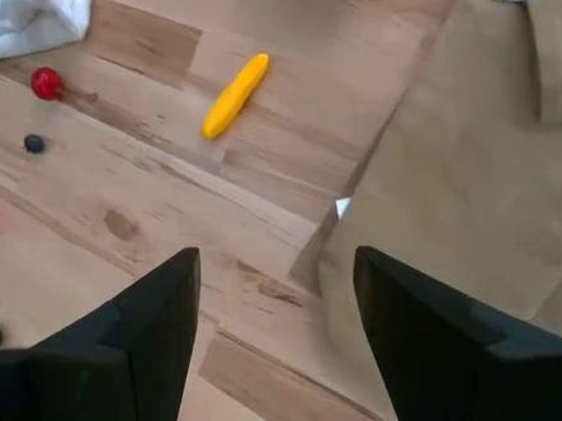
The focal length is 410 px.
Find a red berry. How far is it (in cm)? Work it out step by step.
Location: (46, 79)
Endpoints: (46, 67), (46, 99)
Apparent size = 99 - 67 = 32 px
True size ~ 2.4 cm
Depth = focal length * true size / apparent size = 410 * 2.4 / 32 = 30.8 cm
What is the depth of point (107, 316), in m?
0.07
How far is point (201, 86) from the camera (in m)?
0.29
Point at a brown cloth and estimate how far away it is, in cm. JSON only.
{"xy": [496, 199], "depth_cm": 21.6}
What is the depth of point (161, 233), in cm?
29.8
